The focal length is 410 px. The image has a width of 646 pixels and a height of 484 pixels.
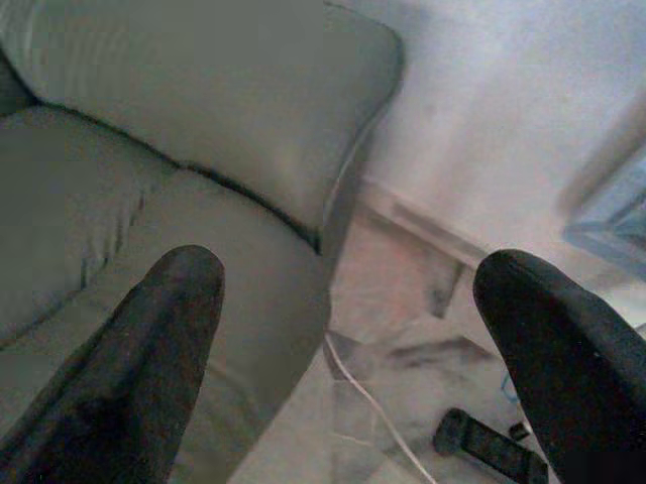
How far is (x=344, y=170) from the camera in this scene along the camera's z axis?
1.381ft

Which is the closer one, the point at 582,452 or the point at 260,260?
the point at 582,452

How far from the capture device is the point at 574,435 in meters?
0.069

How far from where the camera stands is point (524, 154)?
2.636 feet

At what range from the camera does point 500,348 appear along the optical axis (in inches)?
3.57

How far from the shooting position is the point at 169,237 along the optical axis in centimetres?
42.2

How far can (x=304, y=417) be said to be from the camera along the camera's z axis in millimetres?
791

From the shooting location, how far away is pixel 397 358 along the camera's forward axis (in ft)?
2.906

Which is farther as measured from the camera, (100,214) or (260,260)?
(100,214)

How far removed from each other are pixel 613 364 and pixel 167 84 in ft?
1.625

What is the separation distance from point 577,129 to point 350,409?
0.666 metres

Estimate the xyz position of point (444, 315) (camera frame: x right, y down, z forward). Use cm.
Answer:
(27.9, 17.2, 96.5)

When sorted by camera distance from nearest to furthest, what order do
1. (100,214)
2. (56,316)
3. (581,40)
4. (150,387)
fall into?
(150,387), (56,316), (100,214), (581,40)

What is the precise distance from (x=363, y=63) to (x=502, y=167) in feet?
1.677

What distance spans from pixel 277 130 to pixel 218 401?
0.862ft

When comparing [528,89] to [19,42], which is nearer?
[19,42]

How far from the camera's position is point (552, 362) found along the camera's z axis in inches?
2.86

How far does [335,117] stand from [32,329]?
35.6 centimetres

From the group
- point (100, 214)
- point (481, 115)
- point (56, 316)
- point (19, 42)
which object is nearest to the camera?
point (56, 316)

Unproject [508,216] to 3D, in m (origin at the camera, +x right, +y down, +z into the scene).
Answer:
(0.404, -0.057, 0.908)

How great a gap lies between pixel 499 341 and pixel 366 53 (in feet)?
1.440

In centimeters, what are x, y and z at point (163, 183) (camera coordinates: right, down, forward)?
(-18.7, -6.8, 47.2)

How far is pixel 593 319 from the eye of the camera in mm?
67
